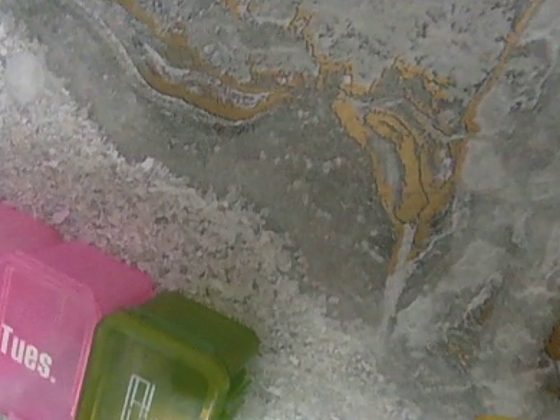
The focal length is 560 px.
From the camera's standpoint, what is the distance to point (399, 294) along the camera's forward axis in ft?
0.36

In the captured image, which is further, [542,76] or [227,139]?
[227,139]

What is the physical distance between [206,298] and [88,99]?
0.176 ft

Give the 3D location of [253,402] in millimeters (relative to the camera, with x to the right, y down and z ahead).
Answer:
(-6, 44, 126)

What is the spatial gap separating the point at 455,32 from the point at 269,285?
6.2cm

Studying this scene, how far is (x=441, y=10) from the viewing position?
0.10 metres

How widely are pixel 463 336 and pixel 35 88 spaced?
112 millimetres

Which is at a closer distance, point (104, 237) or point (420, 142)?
point (420, 142)

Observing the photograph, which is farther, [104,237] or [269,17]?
[104,237]

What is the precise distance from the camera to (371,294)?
11.3 centimetres

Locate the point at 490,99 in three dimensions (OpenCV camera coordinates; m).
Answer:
(0.037, -0.019, 0.100)

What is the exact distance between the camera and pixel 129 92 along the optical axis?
0.412 feet

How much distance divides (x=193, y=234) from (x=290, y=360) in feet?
0.12

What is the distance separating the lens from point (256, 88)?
11.5 cm

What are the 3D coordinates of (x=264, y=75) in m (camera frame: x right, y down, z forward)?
(-0.003, -0.027, 0.114)

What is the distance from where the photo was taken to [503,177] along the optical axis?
101 millimetres

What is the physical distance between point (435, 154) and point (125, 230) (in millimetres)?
72

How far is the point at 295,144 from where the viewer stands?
0.11m

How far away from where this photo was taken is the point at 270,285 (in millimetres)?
121

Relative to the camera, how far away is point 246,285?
12.3cm
